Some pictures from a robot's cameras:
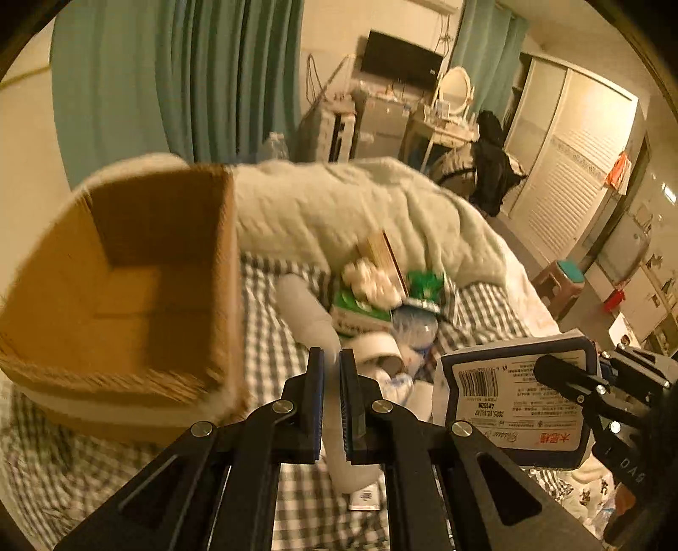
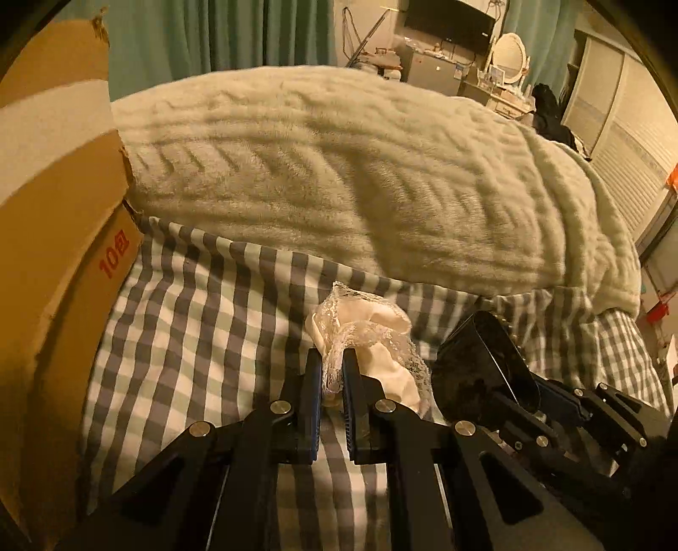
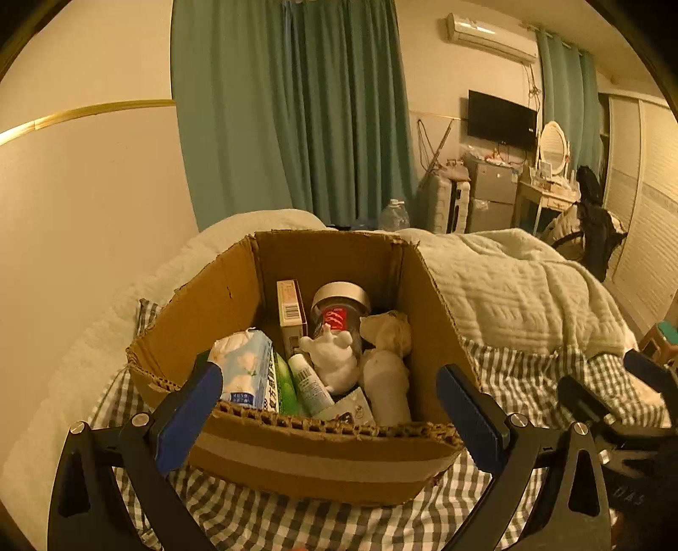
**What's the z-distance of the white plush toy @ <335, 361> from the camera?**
24.9 cm.

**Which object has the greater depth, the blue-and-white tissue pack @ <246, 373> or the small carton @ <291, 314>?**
The small carton.

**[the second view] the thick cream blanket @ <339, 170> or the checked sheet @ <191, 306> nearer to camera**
The checked sheet.

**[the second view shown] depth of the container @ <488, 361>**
12.9 cm.

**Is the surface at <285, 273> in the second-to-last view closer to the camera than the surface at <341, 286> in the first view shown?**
Yep.

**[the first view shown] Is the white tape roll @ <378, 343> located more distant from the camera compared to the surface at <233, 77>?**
Nope.

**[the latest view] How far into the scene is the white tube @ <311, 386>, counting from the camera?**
23.7 cm.

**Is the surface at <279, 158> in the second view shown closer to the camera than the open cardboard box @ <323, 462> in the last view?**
Nope.

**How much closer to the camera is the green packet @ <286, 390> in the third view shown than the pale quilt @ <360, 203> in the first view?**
21.3 cm.

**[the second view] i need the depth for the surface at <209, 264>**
15.1 cm.

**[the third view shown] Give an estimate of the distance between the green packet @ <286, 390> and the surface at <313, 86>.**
232.6 cm.

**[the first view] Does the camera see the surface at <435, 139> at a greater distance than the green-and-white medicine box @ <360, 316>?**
Yep.

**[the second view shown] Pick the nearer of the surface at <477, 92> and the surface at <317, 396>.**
The surface at <317, 396>.

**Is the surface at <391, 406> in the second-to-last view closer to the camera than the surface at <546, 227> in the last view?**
Yep.

